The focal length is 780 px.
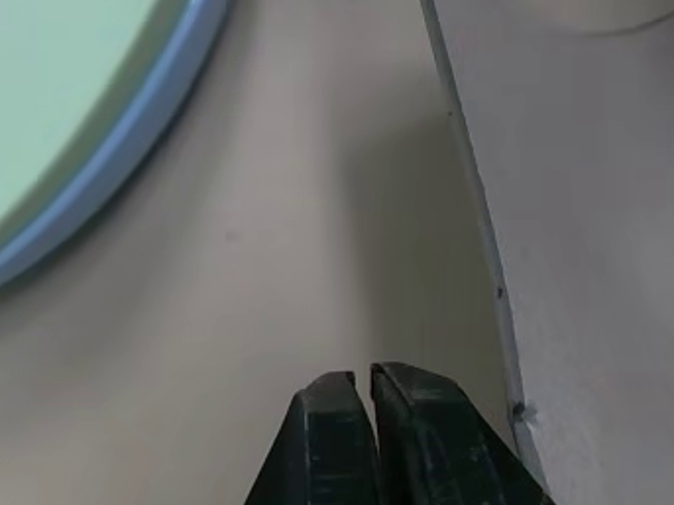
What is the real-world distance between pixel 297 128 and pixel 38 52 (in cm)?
7.6

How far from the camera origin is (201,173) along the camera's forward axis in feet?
0.549

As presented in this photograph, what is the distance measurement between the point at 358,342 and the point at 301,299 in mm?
15

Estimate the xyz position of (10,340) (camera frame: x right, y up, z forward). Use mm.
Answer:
(-76, -21, 175)

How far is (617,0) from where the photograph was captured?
0.143m

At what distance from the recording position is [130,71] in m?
0.148

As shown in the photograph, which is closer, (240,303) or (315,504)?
(315,504)

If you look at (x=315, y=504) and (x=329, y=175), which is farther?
(x=329, y=175)

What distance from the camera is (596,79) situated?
0.451ft

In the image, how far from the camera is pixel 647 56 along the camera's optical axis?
0.137 metres

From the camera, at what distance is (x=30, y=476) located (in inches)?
6.42

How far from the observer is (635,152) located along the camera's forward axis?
13.2 cm

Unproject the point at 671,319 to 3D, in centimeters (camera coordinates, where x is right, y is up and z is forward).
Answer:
(5.2, -1.1, 12.3)

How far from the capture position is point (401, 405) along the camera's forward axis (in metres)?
0.083

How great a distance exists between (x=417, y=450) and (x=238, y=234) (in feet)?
0.306

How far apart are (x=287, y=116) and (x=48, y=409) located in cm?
8.3

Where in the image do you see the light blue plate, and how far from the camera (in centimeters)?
(120, 128), 15.2 centimeters
